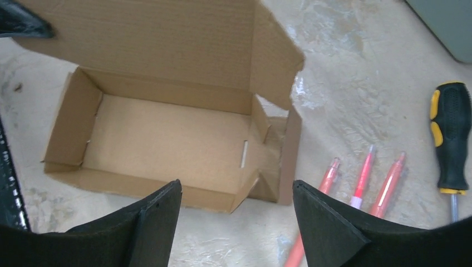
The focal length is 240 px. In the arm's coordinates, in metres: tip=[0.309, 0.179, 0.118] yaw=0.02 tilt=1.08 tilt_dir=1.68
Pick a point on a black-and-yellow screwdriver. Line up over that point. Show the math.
Black-and-yellow screwdriver: at (451, 110)
Where the gripper would land: (255, 188)
Error right in the image ~ 0.178 m
Error up in the image ~ 0.063 m
Image right, in the arm's axes = (cos(yaw), sin(yaw)) = (cos(0.02), sin(0.02)) = (1.000, 0.020)
Image up, in the arm's axes = (-sin(yaw), cos(yaw)) = (-0.020, 1.000)
Move = error right * image right + error up * image up = 0.178 * (1.000, 0.020) + 0.063 * (-0.020, 1.000) = (0.177, 0.067) m
Target = tip + move = (0.309, 0.179) + (0.177, 0.067) = (0.486, 0.246) m
Distance to move = sqrt(0.177**2 + 0.067**2) = 0.189 m
Lined up before moving (within 0.02 m)? 0.189 >= 0.02, so no
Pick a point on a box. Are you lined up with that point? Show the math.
Box: at (162, 120)
Where the gripper would land: (255, 188)
Error right in the image ~ -0.110 m
Error up in the image ~ 0.080 m
Image right, in the arm's axes = (cos(yaw), sin(yaw)) = (cos(0.02), sin(0.02)) = (1.000, 0.020)
Image up, in the arm's axes = (-sin(yaw), cos(yaw)) = (-0.020, 1.000)
Move = error right * image right + error up * image up = -0.110 * (1.000, 0.020) + 0.080 * (-0.020, 1.000) = (-0.112, 0.078) m
Target = tip + move = (0.309, 0.179) + (-0.112, 0.078) = (0.197, 0.257) m
Distance to move = sqrt((-0.112)**2 + 0.078**2) = 0.136 m
Lined up (within 0.02 m)? 0.136 >= 0.02, so no
